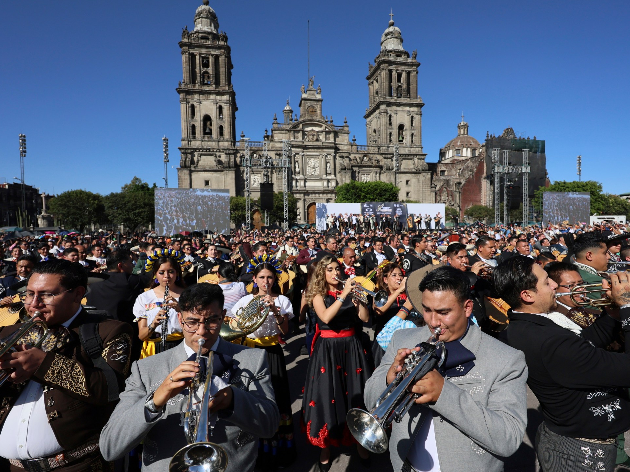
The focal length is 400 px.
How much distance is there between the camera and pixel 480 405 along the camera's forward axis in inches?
72.9

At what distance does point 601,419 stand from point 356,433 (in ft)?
5.19

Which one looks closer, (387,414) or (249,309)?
(387,414)

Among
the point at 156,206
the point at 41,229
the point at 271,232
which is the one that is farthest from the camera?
the point at 41,229

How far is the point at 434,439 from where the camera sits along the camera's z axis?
2019mm

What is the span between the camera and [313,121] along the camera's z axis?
66.0 metres

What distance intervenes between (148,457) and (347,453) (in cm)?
264

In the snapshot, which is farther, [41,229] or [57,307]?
[41,229]

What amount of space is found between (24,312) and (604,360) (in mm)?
3608

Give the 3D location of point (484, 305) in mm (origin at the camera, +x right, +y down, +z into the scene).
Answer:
(2275, 931, 5276)

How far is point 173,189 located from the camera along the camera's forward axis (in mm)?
21616

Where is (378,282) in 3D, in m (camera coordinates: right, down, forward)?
(0.83, 0.60, 5.13)

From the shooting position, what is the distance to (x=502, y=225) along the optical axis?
3428 centimetres

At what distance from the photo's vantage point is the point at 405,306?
397 centimetres

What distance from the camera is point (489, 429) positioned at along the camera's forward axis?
1800 mm

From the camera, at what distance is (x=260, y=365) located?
2267 mm

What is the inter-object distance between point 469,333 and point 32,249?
14058mm

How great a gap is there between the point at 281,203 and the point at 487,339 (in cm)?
5790

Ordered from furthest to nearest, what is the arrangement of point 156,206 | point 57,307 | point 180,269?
point 156,206
point 180,269
point 57,307

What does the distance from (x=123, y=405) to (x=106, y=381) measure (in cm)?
41

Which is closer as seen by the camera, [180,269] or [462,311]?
[462,311]

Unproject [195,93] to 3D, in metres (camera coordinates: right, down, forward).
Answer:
(-17.05, -20.47, 58.21)

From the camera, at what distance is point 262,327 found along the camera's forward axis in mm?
4064
